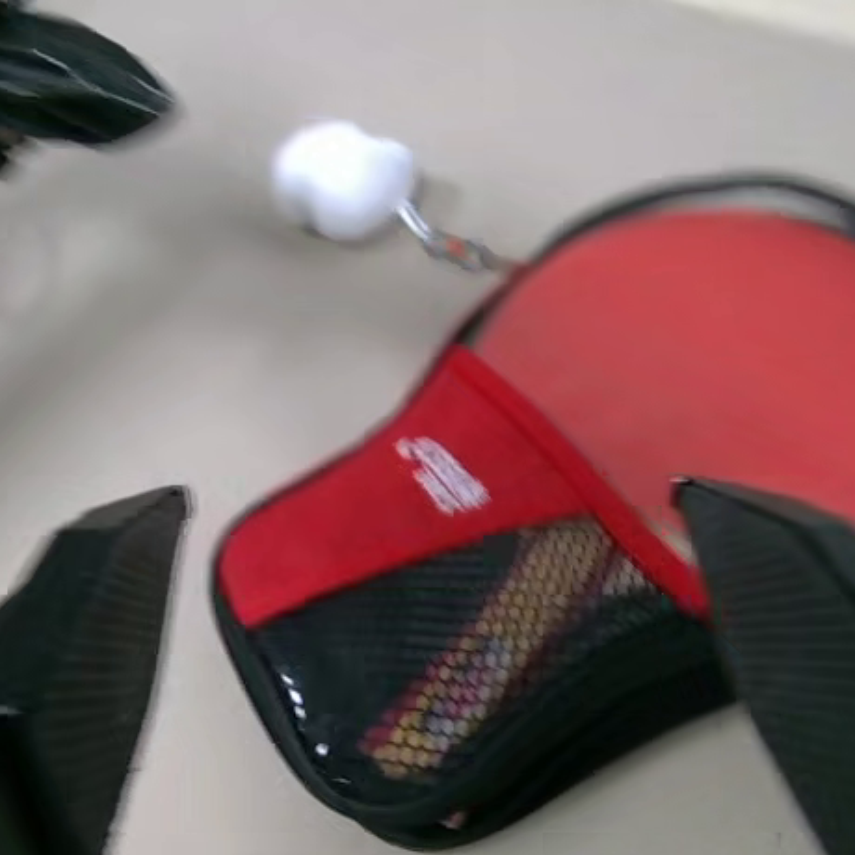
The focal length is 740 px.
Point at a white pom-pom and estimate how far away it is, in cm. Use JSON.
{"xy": [341, 181], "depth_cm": 32.8}
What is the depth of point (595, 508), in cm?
22.5
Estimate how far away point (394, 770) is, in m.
0.195
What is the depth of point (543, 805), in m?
0.200
